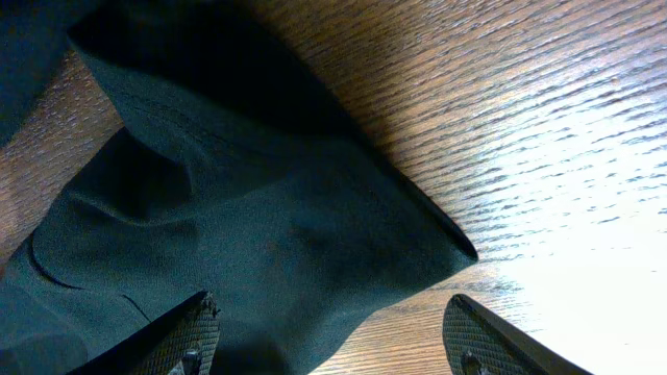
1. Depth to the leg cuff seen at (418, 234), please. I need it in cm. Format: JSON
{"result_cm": 10}
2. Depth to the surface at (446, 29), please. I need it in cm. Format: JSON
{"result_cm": 8}
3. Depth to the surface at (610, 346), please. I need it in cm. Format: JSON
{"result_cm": 12}
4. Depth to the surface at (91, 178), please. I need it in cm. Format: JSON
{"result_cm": 11}
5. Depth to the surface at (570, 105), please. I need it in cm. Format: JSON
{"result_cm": 8}
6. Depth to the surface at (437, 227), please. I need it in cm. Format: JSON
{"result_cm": 10}
